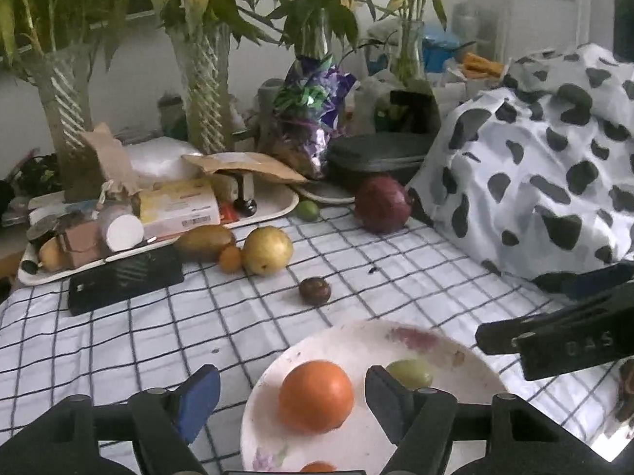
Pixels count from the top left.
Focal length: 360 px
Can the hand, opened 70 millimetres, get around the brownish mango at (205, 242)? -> yes
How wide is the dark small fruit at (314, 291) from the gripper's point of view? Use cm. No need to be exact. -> roughly 3 centimetres
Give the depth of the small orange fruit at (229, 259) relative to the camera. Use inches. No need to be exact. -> roughly 16 inches
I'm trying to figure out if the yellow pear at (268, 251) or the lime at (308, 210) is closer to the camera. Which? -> the yellow pear
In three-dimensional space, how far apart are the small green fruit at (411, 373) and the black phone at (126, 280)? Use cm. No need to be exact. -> roughly 32 centimetres
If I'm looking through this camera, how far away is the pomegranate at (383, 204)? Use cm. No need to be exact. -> roughly 44 centimetres
